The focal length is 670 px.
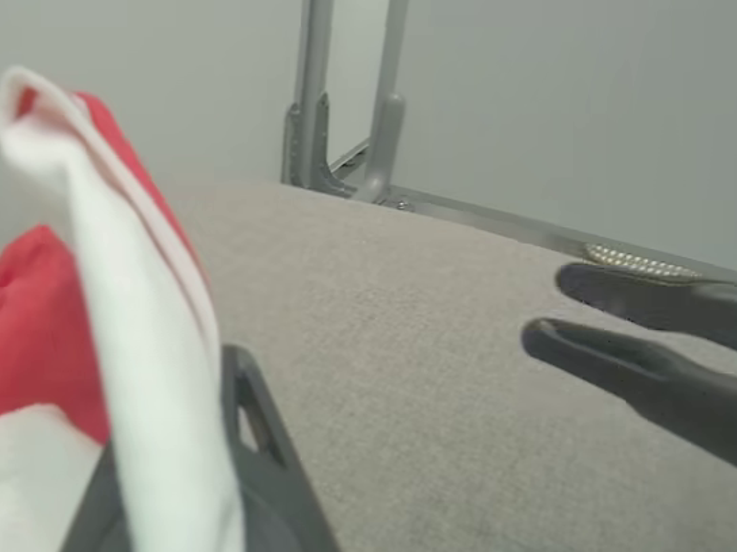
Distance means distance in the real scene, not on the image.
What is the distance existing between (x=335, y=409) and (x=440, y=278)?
0.546 feet

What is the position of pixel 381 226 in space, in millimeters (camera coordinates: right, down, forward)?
(7, -36, 520)

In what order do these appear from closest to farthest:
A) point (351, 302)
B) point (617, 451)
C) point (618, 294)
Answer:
1. point (618, 294)
2. point (617, 451)
3. point (351, 302)

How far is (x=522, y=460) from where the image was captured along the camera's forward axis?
1.038 ft

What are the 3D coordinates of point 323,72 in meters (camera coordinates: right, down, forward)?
(-0.083, -0.355, 1.201)

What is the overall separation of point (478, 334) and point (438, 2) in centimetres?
84.3

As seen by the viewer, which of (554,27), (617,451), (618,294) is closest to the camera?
(618,294)

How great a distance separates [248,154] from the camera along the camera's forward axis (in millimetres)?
1109

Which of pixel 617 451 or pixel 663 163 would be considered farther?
pixel 663 163

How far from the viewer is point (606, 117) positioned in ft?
3.577

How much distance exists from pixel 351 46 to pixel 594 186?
1.523 ft

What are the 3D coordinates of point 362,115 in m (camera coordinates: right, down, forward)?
(-0.017, -0.298, 1.296)

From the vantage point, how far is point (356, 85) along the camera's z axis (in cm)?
125.8

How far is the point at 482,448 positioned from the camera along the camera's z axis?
1.040ft

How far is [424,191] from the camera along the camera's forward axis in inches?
50.01

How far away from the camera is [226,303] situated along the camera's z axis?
1.253ft

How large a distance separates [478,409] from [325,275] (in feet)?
0.462

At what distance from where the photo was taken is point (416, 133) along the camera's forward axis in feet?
4.031

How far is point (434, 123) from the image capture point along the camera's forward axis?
1.210m

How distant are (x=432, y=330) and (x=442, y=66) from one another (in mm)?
848

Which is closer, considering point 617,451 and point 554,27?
point 617,451

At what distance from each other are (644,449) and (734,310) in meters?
0.163
